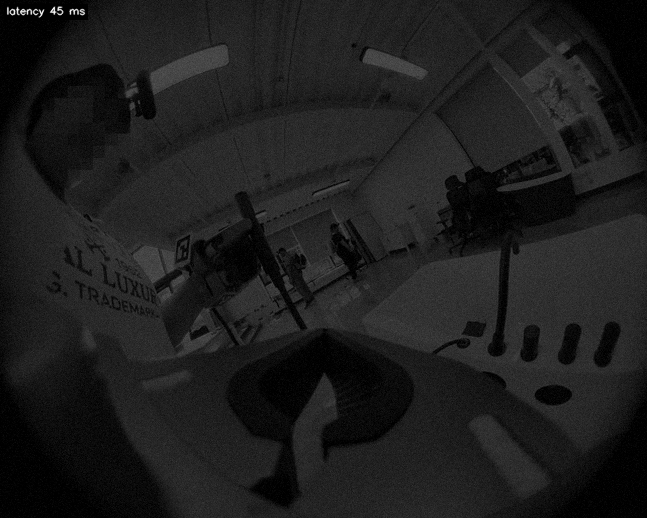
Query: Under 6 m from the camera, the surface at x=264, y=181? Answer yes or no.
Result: Yes.
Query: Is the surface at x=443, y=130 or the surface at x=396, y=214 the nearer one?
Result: The surface at x=443, y=130.
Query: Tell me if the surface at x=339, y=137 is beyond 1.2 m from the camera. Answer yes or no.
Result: Yes.
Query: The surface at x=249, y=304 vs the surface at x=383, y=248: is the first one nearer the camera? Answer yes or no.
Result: Yes.
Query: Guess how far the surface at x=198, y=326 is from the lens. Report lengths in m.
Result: 3.81 m.
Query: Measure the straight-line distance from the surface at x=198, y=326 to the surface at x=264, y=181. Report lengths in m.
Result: 4.96 m.
